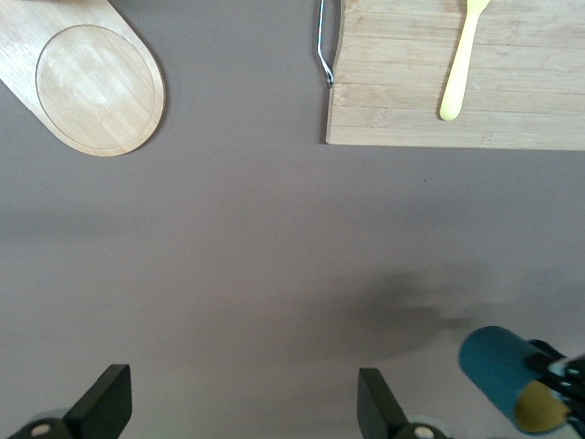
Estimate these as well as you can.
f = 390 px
Operator: Work out how far the gripper fingertips are from the handle at pixel (456, 87). Use m. Just the number.
Robot: 0.397
